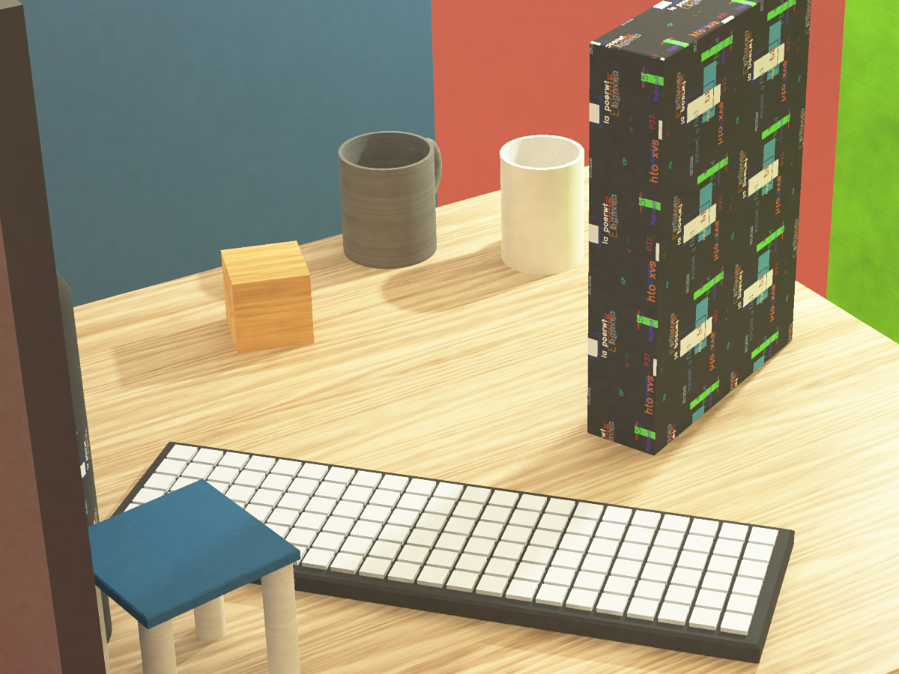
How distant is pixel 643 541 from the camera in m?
1.404

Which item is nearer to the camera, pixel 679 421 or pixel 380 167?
pixel 679 421

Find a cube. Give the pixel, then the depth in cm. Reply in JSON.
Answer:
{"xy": [267, 296], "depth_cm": 164.9}

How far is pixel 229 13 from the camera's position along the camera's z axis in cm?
207.1

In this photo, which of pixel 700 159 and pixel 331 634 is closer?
pixel 331 634

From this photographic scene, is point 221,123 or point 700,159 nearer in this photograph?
point 700,159

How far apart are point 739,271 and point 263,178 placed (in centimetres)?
73.1

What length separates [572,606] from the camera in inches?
53.05

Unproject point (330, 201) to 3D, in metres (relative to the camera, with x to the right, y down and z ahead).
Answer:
(-0.119, -0.136, 2.218)

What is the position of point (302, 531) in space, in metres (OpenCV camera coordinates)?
(-0.095, 0.125, 1.423)

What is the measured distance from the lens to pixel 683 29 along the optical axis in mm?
1426

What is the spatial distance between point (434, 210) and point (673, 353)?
0.347m

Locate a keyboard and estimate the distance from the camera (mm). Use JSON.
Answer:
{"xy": [503, 551], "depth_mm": 1398}

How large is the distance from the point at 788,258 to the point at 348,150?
38.4 cm

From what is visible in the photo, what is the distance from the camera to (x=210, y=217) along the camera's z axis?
2153 millimetres

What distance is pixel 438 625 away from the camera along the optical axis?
1.359m

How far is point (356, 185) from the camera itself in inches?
69.09

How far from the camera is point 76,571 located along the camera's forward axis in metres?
0.961

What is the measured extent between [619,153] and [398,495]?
10.48 inches
